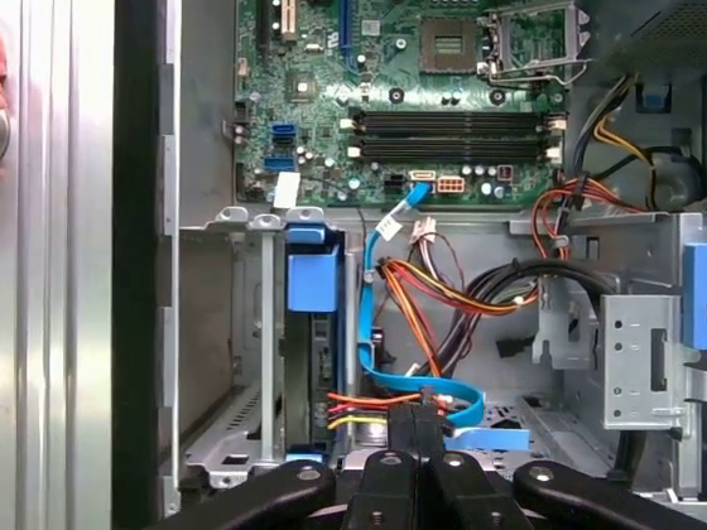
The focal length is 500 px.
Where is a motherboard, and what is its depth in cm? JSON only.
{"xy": [405, 57], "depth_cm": 37.1}
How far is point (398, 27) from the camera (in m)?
0.371
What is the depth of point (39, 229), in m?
0.392
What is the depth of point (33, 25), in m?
0.391
